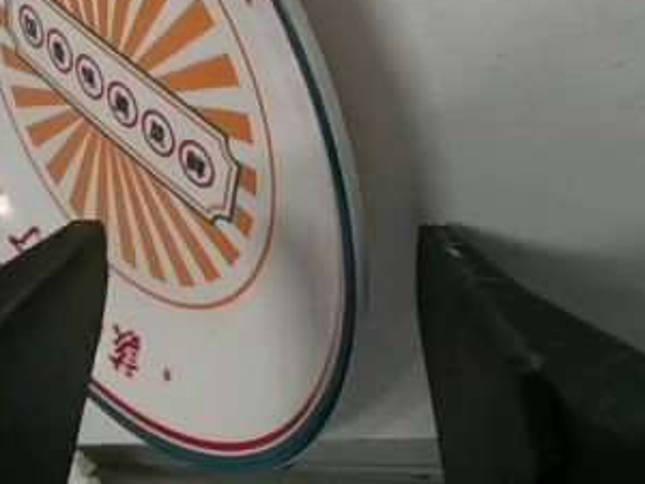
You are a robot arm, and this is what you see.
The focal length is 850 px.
What margin of depth does the spot at (106,435) have over the orange-patterned plate @ (104,54)?
A. 47.0 cm
B. 22.8 cm
C. 96.9 cm
D. 11.0 cm
Answer: D
What's the additional depth of the spot at (145,97) compared with the spot at (388,84)?
A. 4.9 cm
B. 8.8 cm
C. 15.8 cm
Answer: A
Along the viewing direction, how far away is the spot at (78,76)?
A. 20.4 cm
B. 10.7 cm
Answer: A
Any idea how far the orange-patterned plate @ (104,54) is from the spot at (102,203)?
A. 4.7 cm
B. 9.0 cm
Answer: A
What's the distance between the spot at (63,93) and the spot at (145,97)?
A. 3.6 cm
B. 6.0 cm
Answer: A
From where the camera is, is the spot at (628,41) the more distant one compared to the spot at (63,93)?
A. No
B. Yes
Answer: A
